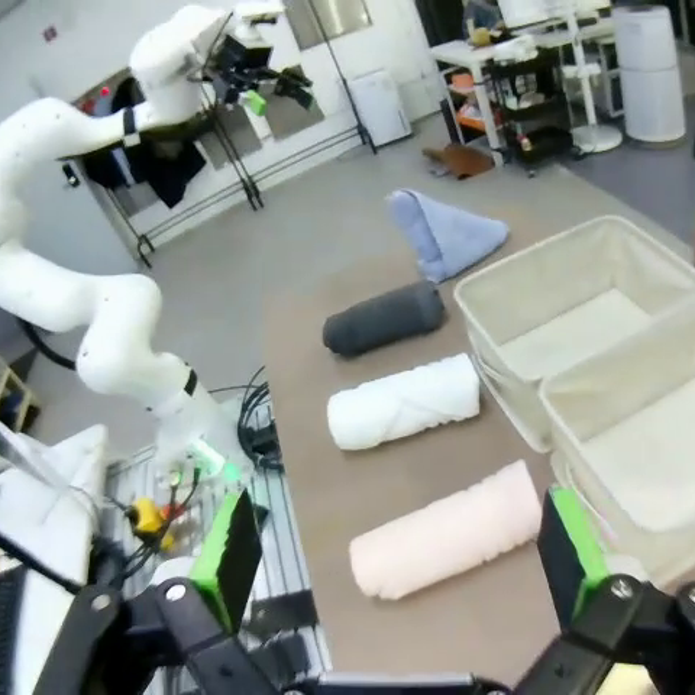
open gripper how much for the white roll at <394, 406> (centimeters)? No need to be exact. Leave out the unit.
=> 8
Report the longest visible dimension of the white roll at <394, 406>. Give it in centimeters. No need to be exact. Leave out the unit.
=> 21
